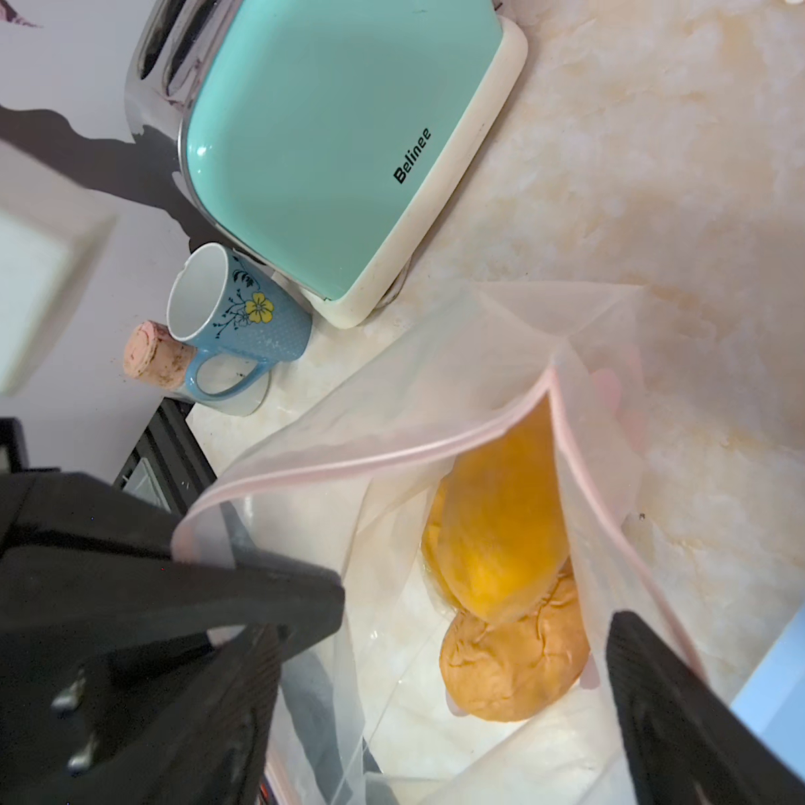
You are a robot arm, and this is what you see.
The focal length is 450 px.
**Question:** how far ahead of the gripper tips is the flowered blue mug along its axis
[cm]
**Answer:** About 28.3 cm.

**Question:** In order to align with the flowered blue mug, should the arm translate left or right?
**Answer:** For the flowered blue mug, it's left.

